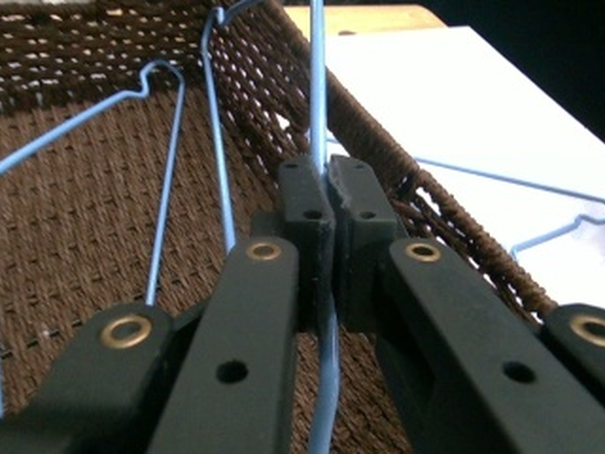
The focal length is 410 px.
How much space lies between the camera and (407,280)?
0.07 metres

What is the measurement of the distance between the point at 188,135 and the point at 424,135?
0.26 m

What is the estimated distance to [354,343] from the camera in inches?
10.64

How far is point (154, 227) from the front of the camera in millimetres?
269

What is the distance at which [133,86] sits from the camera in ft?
1.10

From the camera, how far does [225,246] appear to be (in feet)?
0.91

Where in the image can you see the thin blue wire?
(318, 114)

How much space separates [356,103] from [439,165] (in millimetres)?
217

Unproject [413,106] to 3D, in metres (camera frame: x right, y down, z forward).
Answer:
(0.128, -0.140, 0.480)

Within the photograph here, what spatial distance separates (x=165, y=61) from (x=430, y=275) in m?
0.33

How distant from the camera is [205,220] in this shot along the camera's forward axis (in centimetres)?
28.6

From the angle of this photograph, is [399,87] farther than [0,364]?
Yes

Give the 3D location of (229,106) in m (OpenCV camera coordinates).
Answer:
(-0.061, -0.100, 0.340)

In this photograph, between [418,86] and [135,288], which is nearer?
[135,288]

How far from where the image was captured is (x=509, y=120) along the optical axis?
0.54 metres

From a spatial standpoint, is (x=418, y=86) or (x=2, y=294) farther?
(x=418, y=86)

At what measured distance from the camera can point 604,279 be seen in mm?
410

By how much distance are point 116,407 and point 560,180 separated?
0.56 meters
